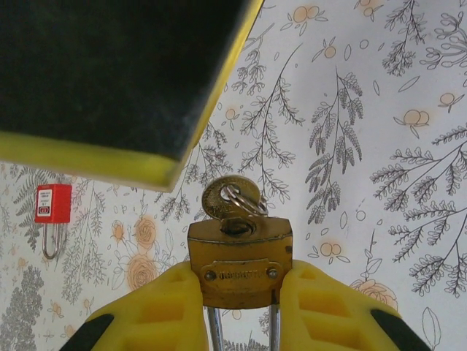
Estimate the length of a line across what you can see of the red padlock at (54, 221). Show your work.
Real size ≈ 3.9 cm
Edges: (35, 220), (69, 222)
Apparent size = √((69 − 35)² + (222 − 220)²) = 34 px
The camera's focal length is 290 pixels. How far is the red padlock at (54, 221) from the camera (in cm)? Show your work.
Distance = focal length × real size / apparent size = 290 × 3.9 / 34 = 33.3 cm
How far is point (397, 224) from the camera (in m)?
0.175
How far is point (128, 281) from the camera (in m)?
0.278
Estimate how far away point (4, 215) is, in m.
0.410
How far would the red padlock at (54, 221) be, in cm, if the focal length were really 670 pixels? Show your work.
Distance = focal length × real size / apparent size = 670 × 3.9 / 34 = 76.9 cm
